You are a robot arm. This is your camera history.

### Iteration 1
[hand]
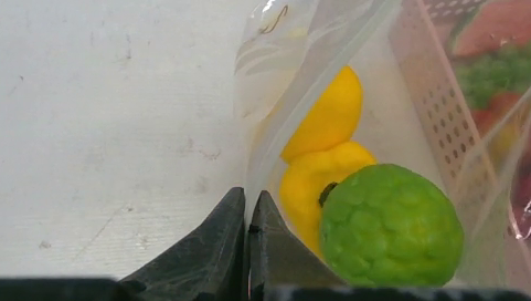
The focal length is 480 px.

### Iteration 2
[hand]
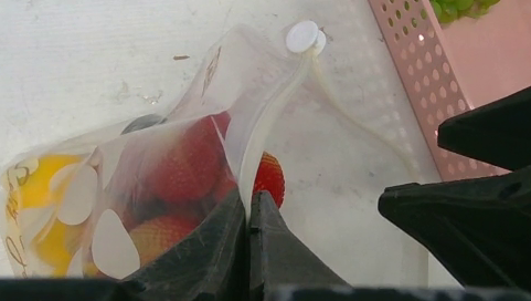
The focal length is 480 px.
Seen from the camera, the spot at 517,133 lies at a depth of 22.6 cm.
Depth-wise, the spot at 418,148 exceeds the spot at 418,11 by 5.9 cm.
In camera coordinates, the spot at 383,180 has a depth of 40.5 cm.
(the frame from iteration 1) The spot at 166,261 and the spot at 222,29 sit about 41.4 cm from each other.
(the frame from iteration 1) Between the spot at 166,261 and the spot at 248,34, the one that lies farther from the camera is the spot at 248,34.
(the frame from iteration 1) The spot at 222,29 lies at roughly 47.7 cm from the camera.
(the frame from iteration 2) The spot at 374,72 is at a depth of 42.2 cm.
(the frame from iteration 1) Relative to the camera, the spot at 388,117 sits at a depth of 46.7 cm.
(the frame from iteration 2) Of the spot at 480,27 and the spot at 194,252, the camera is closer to the spot at 194,252.
